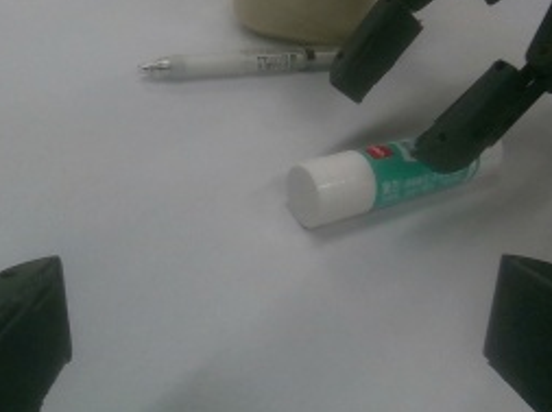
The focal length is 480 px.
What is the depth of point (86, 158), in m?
0.20
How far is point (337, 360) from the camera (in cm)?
15.7
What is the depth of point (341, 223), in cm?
19.7
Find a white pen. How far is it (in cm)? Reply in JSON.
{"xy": [258, 62], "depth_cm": 25.5}
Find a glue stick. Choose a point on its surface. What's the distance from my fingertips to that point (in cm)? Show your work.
Where the fingertips would meet: pixel (272, 277), depth ~ 11.4 cm
Glue stick: pixel (348, 184), depth ~ 17.9 cm
Ahead = object depth - fingertip depth = 17.9 - 11.4 = 6.5 cm
Right of the fingertips ~ 3.4 cm
Down from the fingertips ~ -3.1 cm
Total distance = sqrt(ahead**2 + right**2 + down**2) = sqrt(6.5**2 + 3.4**2 + (-3.1)**2) = 8.0 cm
